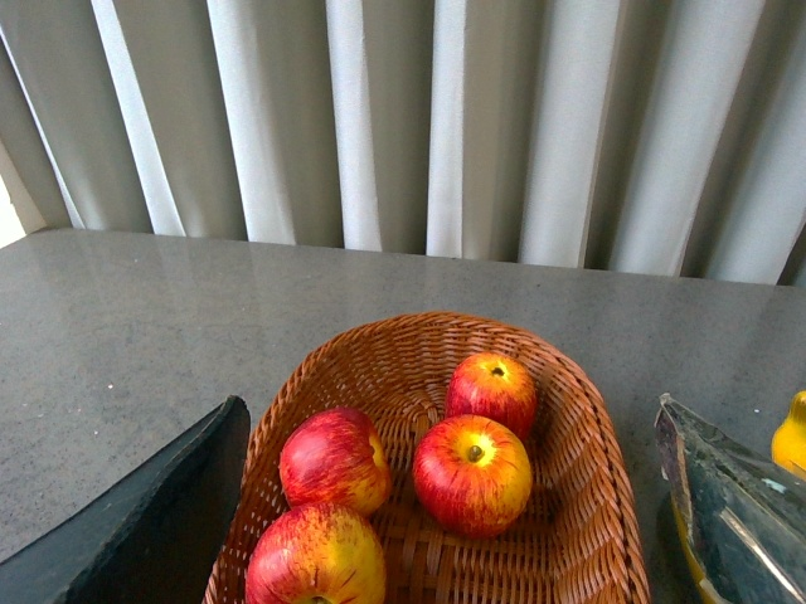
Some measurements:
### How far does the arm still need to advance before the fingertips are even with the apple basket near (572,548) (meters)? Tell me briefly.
0.114m along the approach axis.

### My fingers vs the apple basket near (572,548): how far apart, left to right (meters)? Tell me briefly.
Approximately 0.096m to the right.

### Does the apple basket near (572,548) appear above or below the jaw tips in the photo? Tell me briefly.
In the photo, the apple basket near (572,548) is below the jaw tips.

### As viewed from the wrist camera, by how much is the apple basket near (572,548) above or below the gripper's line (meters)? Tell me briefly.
I'd say 0.211m down.

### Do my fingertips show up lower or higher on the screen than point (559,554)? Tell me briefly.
The fingertips are higher in the photo.

